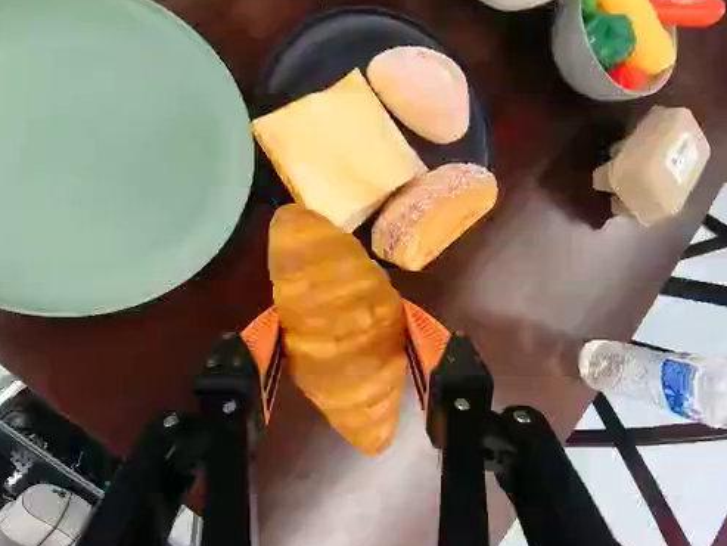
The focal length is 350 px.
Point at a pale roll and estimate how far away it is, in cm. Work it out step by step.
Location: (419, 95)
Endpoints: (386, 51), (466, 130)
Span in the image = sqrt((466 - 386)^2 + (130 - 51)^2) = 112 px
Physical span ≈ 10.5 cm
Depth = focal length * physical span / span in the image = 350 * 10.5 / 112 = 32.8 cm
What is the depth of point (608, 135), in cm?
46.5
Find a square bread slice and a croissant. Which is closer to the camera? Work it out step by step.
Square bread slice: pixel (336, 152), depth ≈ 30.5 cm
Croissant: pixel (339, 322), depth ≈ 16.0 cm
Comparison: 16.0 < 30.5
Closer: croissant
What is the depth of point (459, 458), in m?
0.11
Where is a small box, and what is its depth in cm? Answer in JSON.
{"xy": [655, 166], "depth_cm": 40.0}
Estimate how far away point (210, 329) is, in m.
0.31
